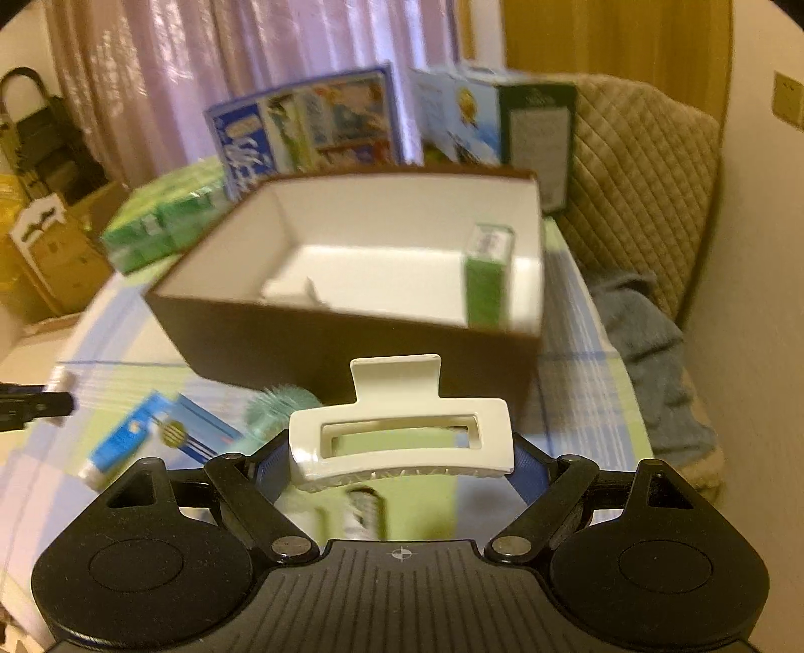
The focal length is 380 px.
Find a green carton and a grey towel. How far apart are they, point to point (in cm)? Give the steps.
Green carton: at (485, 274), depth ≈ 25.1 cm
Grey towel: at (648, 351), depth ≈ 57.5 cm
Offset in the image plane ≈ 39.3 cm
Depth offset = 57.5 - 25.1 = 32.4 cm
Total distance = sqrt(offset in the image plane^2 + depth offset^2) = sqrt(39.3^2 + 32.4^2) = 50.9 cm
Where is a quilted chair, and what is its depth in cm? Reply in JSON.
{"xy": [638, 191], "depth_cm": 56.0}
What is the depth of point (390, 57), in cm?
105.2
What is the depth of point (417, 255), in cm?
46.2
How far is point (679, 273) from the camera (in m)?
0.643
